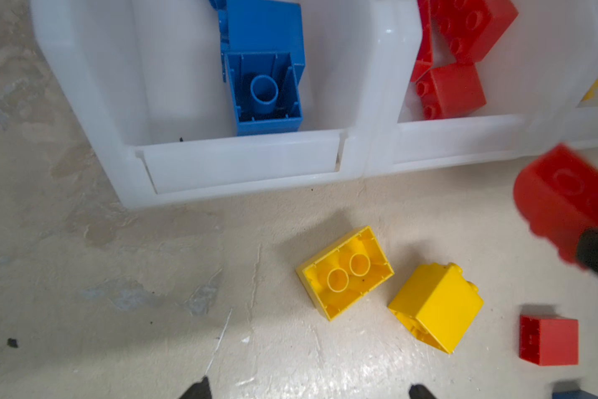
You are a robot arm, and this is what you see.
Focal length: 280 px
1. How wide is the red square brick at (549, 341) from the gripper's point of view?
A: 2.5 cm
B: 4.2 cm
B
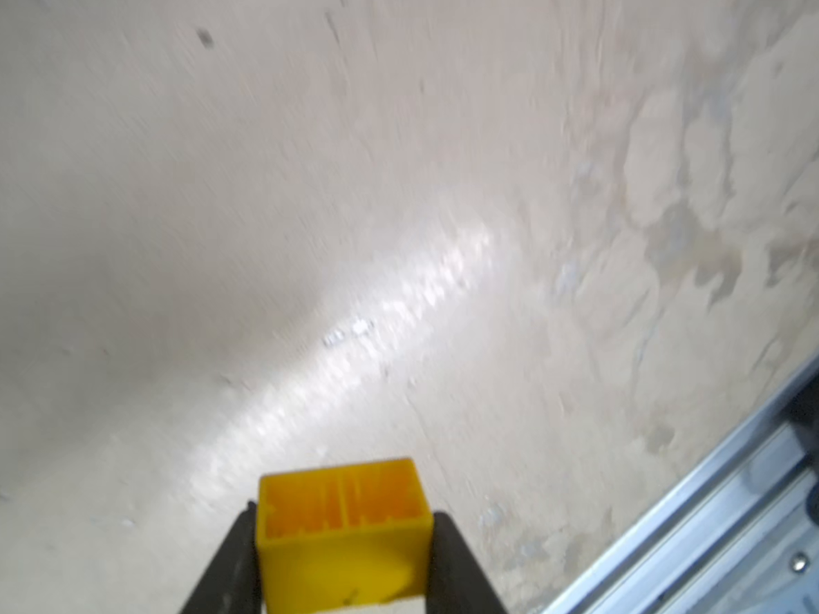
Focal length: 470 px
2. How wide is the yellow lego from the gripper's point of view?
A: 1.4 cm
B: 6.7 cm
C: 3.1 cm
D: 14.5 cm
C
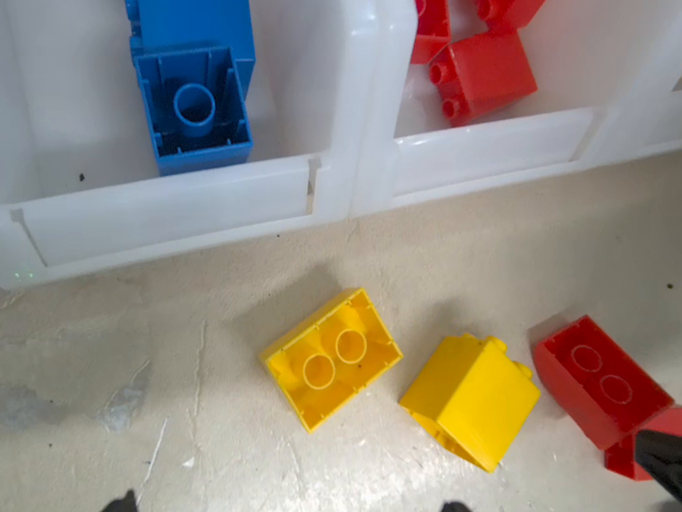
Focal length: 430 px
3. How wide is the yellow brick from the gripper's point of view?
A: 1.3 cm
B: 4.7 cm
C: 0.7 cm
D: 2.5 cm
B
